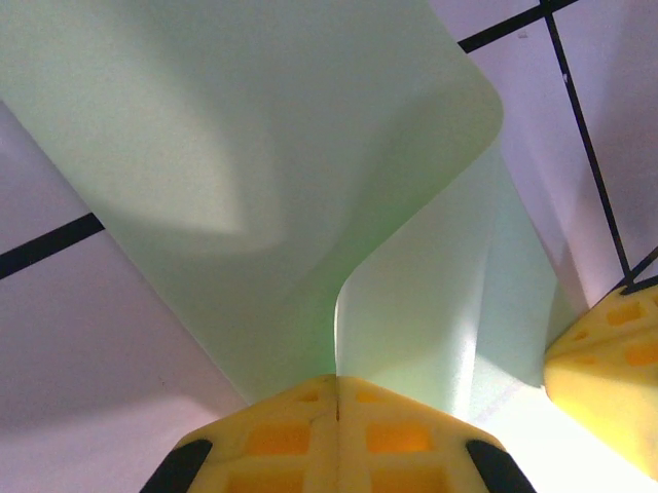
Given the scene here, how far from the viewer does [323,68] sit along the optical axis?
0.097 metres

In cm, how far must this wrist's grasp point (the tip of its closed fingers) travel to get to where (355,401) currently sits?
1.7

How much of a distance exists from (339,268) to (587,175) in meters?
0.099

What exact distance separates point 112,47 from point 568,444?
0.583ft

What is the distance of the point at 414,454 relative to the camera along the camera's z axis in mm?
61

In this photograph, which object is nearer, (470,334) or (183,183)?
(183,183)

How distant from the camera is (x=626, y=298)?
0.134 meters

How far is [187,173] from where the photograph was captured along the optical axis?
0.282ft

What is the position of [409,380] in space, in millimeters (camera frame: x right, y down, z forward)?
(22, 34, 106)

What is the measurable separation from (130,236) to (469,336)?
0.307 feet

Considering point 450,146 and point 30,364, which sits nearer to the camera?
point 30,364

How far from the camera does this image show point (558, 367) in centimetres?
12.6

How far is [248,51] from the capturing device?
9.0cm

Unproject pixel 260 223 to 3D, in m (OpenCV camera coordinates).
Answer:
(-0.015, -0.006, 0.093)

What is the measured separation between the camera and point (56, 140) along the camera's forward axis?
3.00 inches

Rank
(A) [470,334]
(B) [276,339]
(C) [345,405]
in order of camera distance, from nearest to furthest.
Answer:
(C) [345,405]
(B) [276,339]
(A) [470,334]

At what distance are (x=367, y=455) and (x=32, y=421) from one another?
64mm

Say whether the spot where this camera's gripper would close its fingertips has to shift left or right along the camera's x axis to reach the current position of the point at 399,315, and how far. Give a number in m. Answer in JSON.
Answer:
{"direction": "right", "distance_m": 0.018}

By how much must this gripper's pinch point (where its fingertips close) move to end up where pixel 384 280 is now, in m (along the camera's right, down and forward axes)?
(0.013, -0.026, 0.012)

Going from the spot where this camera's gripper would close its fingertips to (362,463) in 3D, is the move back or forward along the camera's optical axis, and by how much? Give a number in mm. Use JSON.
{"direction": "back", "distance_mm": 35}

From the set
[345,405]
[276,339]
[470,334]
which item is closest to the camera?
[345,405]

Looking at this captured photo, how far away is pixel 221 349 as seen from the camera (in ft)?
0.297

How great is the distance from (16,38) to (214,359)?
7.2 centimetres

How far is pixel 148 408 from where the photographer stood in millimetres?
85

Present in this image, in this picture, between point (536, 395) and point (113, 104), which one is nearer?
point (113, 104)

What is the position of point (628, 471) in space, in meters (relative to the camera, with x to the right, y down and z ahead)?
(0.117, 0.086, 0.156)

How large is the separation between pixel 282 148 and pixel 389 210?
32 mm
